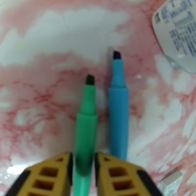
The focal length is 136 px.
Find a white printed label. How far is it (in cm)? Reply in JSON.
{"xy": [189, 35], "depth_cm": 6.0}
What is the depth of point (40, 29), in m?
0.088
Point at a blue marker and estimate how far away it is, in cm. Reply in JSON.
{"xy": [118, 106], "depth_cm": 8.9}
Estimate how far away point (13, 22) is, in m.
0.084
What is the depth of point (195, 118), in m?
0.120
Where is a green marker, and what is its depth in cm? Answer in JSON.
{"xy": [85, 129], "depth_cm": 8.6}
